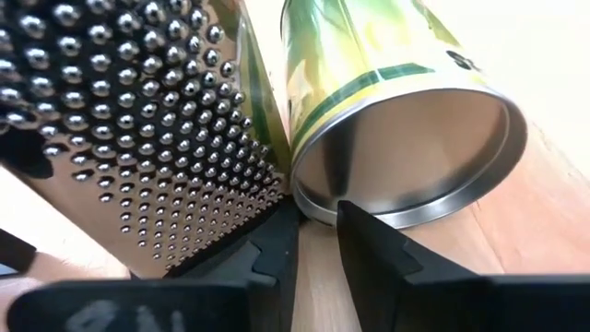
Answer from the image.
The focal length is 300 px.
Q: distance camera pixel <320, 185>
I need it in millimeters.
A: Depth: 108 millimeters.
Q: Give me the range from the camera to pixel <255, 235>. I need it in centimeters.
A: Roughly 7.5 centimeters.
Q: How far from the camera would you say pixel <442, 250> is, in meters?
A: Estimated at 0.109 meters.
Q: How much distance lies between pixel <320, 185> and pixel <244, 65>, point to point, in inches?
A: Around 2.0 inches.
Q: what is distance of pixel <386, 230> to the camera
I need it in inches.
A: Roughly 3.1 inches from the viewpoint.
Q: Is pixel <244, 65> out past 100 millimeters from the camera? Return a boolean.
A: false
